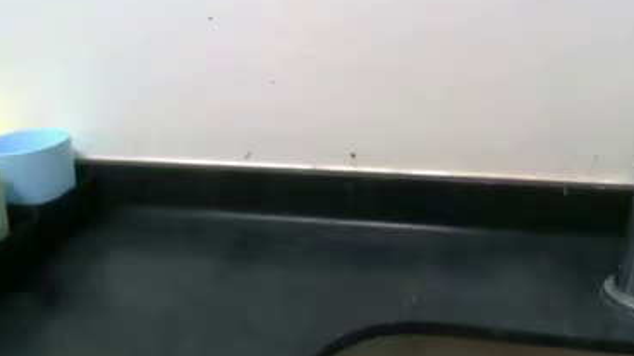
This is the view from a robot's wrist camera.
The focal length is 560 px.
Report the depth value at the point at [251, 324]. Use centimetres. around 37.3 cm
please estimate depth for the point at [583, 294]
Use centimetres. around 39.4 cm
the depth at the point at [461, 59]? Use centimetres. around 46.3 cm
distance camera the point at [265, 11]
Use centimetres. around 48.1 cm
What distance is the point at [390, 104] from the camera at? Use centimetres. around 48.8 cm
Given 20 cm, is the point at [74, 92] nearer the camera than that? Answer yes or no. no
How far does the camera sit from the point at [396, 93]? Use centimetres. around 48.5 cm
